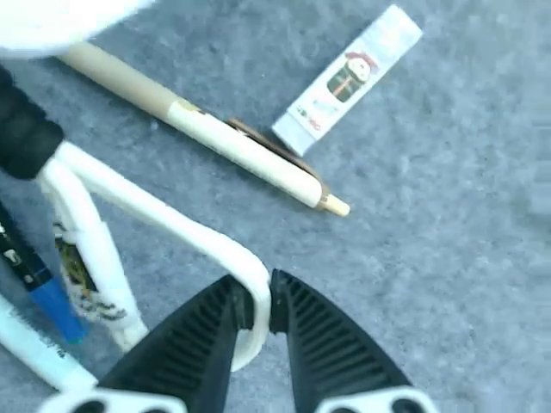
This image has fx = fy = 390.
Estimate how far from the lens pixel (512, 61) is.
15.5 cm
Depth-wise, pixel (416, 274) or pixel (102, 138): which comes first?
pixel (102, 138)
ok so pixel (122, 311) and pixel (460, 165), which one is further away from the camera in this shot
pixel (460, 165)
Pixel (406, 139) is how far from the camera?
15.6 cm
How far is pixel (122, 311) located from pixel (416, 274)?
11.7 cm
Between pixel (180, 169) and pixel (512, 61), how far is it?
13.8 cm
